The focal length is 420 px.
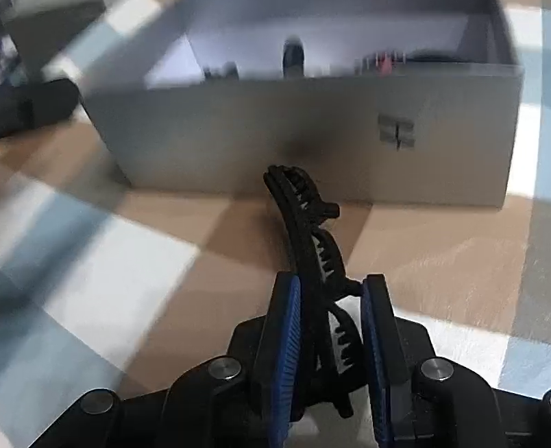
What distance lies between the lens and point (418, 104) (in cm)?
12.5

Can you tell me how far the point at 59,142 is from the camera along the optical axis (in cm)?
28.4

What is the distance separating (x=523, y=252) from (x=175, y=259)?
142mm

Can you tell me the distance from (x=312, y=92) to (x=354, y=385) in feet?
0.30

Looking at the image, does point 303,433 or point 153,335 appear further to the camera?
point 153,335

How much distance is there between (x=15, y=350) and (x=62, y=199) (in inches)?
3.89

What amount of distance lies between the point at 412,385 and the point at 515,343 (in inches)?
2.61

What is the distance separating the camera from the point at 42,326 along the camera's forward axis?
17.9 centimetres

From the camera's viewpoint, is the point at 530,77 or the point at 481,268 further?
the point at 530,77

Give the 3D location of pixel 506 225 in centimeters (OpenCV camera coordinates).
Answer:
(8.8, 0.2, 14.5)

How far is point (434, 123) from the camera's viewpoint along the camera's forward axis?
0.13 m

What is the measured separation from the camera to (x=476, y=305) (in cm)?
13.1

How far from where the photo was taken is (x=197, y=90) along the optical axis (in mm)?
149

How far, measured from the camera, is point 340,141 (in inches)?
5.82

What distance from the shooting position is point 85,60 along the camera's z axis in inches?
14.56

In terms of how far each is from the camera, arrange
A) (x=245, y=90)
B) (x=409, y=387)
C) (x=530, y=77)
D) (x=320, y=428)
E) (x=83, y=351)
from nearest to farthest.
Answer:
1. (x=409, y=387)
2. (x=320, y=428)
3. (x=245, y=90)
4. (x=83, y=351)
5. (x=530, y=77)

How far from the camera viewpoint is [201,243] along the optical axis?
18.4 cm

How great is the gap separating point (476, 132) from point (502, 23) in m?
0.05

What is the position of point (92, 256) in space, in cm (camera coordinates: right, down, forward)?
(-9.2, 1.8, 19.8)

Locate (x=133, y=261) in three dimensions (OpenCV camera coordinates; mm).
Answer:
(-66, 18, 188)

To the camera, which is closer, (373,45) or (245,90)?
(245,90)

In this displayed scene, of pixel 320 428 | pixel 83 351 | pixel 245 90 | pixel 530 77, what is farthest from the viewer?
pixel 530 77

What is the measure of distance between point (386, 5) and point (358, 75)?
96 millimetres
